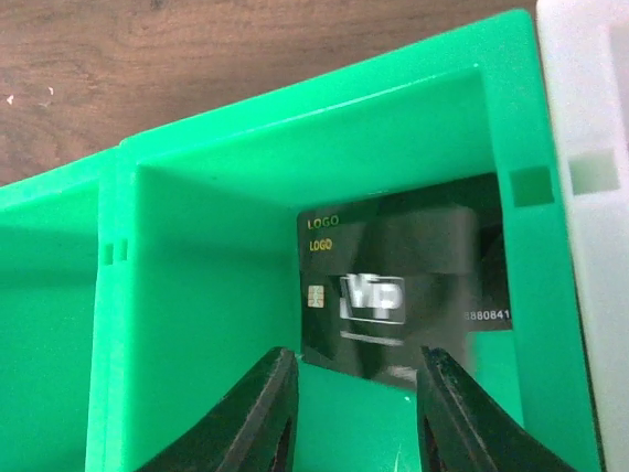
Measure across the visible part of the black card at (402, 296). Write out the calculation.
Real size ~ 7.2 cm
Endpoints: (393, 193), (411, 389)
Apparent size = sqrt((411 - 393)**2 + (389 - 193)**2) = 197 px
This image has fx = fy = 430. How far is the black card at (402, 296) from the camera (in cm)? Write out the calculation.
Distance = focal length * real size / apparent size = 430 * 7.2 / 197 = 15.7 cm
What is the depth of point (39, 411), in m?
0.199
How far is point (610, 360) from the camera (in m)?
0.066
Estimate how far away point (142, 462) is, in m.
0.117
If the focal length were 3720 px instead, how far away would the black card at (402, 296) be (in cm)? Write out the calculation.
Distance = focal length * real size / apparent size = 3720 * 7.2 / 197 = 136.0 cm
